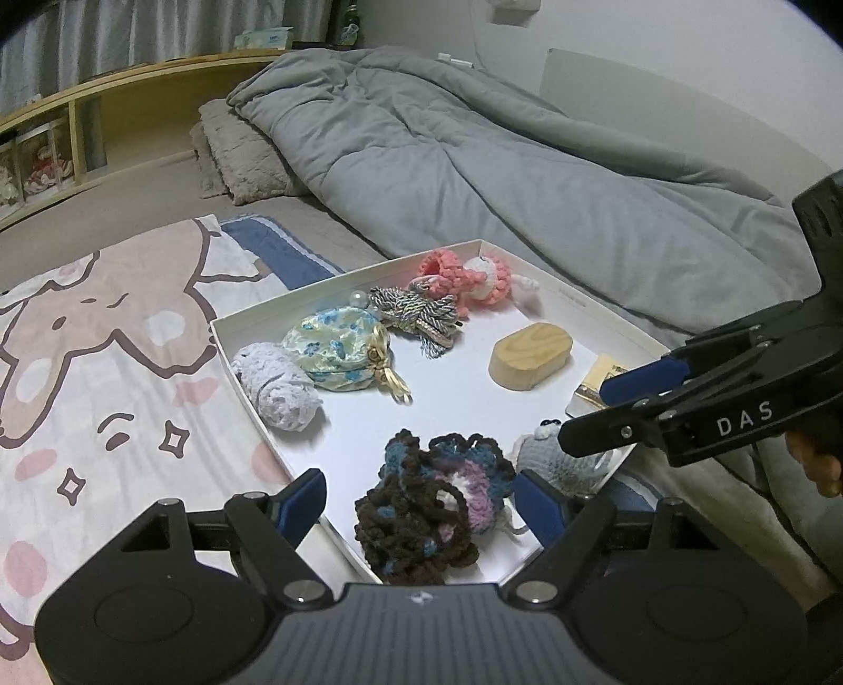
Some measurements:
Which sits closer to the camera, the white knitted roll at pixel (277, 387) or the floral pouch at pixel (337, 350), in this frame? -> white knitted roll
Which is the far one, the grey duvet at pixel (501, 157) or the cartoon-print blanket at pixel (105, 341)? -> grey duvet
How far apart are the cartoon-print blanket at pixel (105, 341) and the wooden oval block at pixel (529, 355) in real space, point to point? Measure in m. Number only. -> 0.410
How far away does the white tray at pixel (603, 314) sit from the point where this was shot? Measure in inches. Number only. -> 13.9
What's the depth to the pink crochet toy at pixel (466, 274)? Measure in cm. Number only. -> 36.4
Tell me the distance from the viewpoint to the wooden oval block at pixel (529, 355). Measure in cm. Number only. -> 31.7
